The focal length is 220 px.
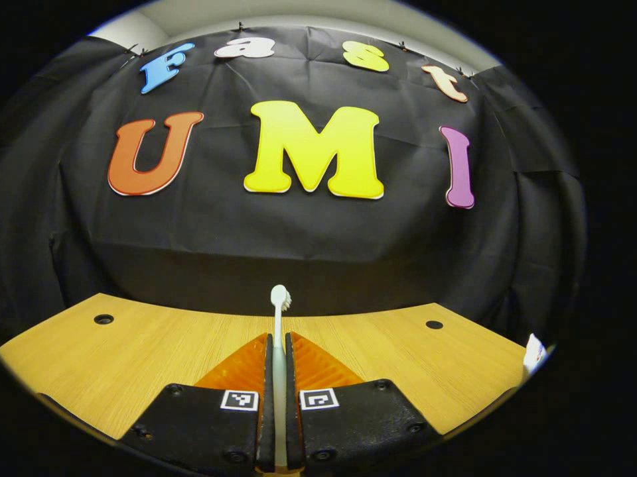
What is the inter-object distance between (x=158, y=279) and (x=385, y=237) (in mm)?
578

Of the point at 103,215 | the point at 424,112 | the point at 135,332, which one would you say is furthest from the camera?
the point at 424,112

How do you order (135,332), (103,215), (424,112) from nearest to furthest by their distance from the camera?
(135,332) < (103,215) < (424,112)

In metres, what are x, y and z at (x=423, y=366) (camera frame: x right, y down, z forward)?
(0.203, 0.250, 0.281)

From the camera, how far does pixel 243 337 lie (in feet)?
1.174

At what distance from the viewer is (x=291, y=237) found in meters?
0.474

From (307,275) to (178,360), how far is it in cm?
34.2

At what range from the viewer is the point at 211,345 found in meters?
0.304

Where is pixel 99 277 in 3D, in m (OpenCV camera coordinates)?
(-0.614, 0.123, 0.347)

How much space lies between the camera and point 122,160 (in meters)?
0.350

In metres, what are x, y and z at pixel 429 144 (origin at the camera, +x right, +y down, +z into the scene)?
(0.373, -0.339, 0.552)

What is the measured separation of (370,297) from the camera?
53.4 cm

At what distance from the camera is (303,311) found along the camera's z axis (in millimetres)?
490

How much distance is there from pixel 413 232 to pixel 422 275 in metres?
0.155

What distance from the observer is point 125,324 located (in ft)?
0.879

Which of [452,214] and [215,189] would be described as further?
[452,214]

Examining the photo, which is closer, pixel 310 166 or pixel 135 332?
pixel 135 332

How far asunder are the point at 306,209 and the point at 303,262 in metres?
0.139

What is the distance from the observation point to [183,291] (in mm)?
411

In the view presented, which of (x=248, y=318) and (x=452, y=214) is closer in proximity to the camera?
(x=248, y=318)

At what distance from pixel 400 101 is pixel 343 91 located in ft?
0.708

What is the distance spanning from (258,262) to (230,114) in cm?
45.2

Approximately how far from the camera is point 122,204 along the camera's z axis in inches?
14.02
